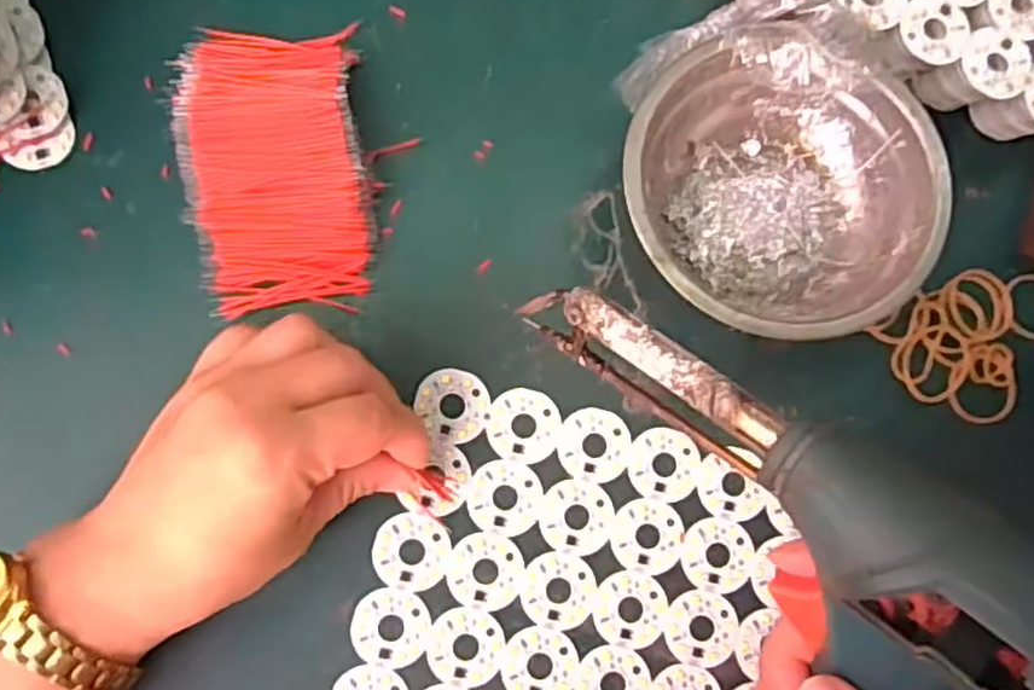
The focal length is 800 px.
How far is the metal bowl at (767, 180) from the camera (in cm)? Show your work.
Edges: (622, 180), (951, 180)
Actual size ≈ 13.8 cm
Apparent size = 951 - 622 = 329 px
Depth = focal length × actual size / apparent size = 800 × 13.8 / 329 = 33.6 cm
